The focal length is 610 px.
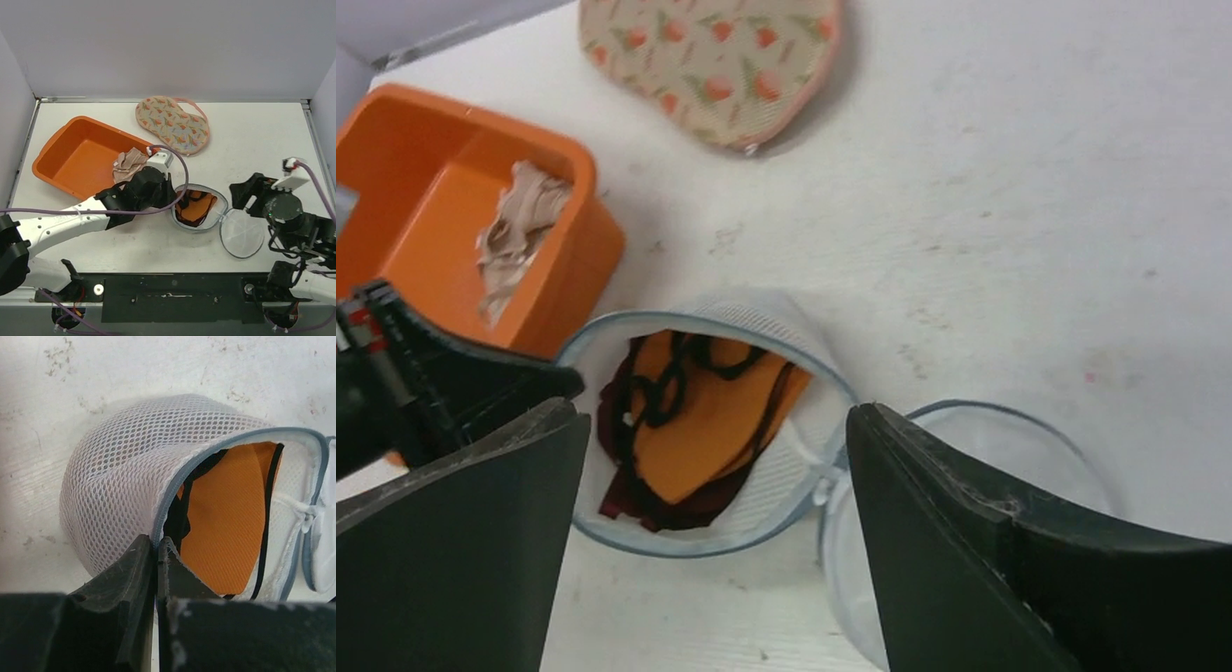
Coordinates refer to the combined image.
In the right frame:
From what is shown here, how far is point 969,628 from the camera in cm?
7.9

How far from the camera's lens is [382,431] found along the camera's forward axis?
0.262 m

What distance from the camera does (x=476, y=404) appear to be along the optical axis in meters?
0.296

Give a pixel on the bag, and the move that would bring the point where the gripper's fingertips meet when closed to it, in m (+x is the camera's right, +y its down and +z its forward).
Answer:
[773, 483], offset (0.011, 0.064, 0.192)

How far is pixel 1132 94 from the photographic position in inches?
17.09

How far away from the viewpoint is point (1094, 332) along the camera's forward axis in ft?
1.293

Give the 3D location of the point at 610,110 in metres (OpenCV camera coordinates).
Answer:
(-0.178, -0.233, 0.609)

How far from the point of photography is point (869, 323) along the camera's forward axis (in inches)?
17.50

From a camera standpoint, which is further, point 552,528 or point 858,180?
point 858,180

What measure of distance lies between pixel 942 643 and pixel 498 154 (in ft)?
1.931

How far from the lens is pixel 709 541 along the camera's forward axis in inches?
13.43

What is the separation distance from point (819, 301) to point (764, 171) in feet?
0.442

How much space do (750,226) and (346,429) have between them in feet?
1.090

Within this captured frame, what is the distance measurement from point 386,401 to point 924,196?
374 millimetres

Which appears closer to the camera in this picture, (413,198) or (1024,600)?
(1024,600)

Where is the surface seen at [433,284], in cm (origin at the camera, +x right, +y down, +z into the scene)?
(-37.5, -5.5, 61.4)

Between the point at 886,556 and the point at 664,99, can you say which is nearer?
the point at 886,556

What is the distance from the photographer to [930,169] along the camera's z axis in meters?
0.467
